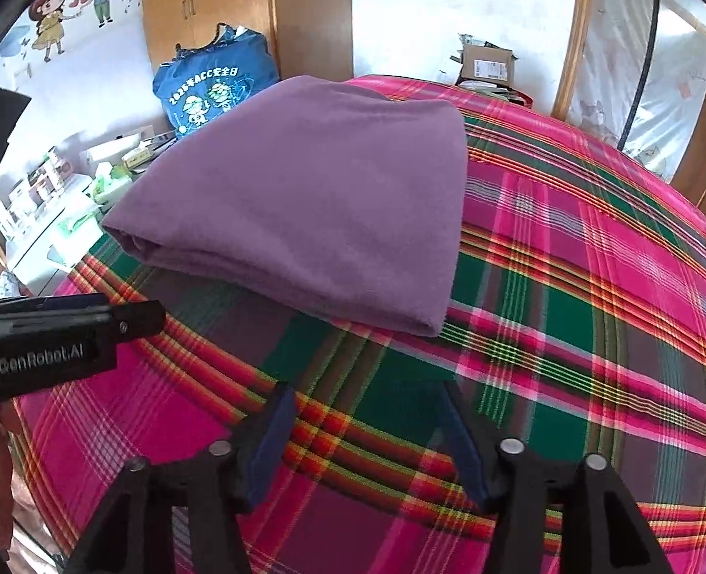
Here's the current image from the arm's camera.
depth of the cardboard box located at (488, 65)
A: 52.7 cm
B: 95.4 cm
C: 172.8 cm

B

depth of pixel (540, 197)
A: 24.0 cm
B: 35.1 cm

A

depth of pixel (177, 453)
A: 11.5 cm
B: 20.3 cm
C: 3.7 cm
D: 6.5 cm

A

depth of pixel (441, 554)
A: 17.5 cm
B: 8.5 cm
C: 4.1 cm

B

